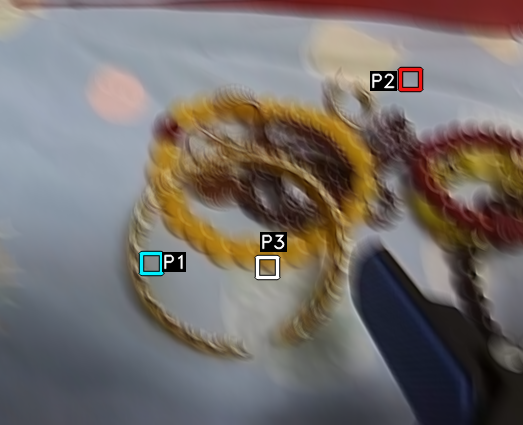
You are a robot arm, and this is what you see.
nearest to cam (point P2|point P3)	point P3
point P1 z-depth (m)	0.13
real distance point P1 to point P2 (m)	0.12
